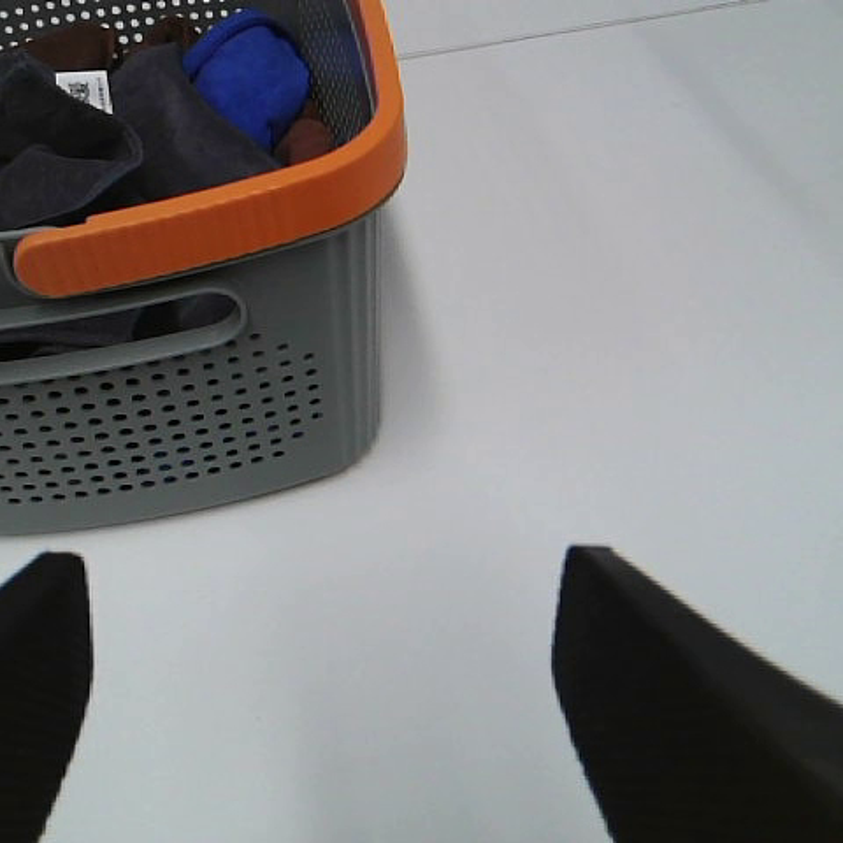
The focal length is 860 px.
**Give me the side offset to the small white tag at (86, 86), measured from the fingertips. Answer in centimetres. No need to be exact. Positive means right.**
-11

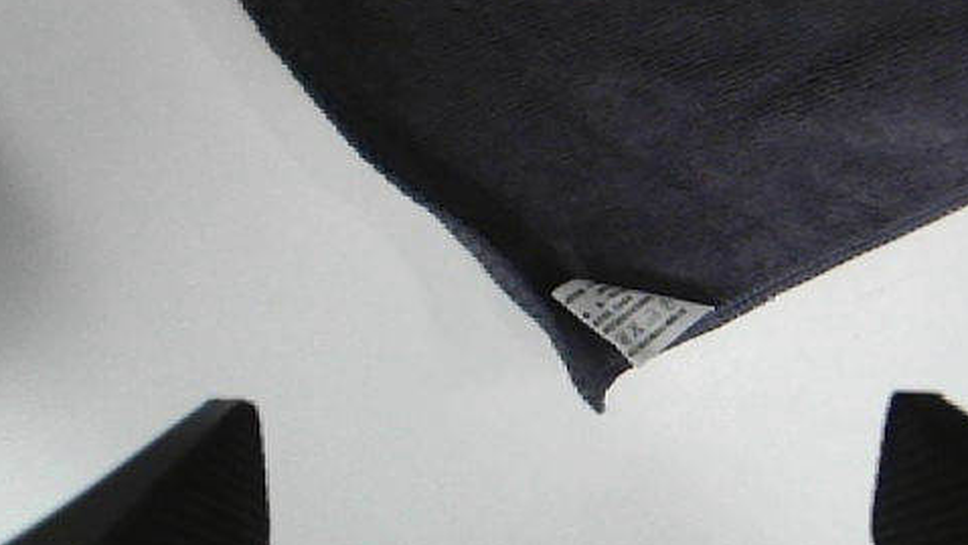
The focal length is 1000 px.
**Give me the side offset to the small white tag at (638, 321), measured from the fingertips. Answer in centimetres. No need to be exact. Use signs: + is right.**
+2

